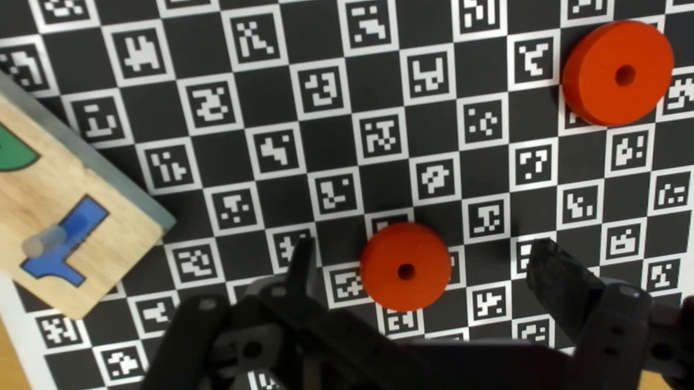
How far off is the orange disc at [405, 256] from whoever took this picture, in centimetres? 15.5 cm.
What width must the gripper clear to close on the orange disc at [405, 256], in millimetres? 36 mm.
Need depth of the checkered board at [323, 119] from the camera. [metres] 0.148 m.
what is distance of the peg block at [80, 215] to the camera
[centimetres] 13.6 cm.
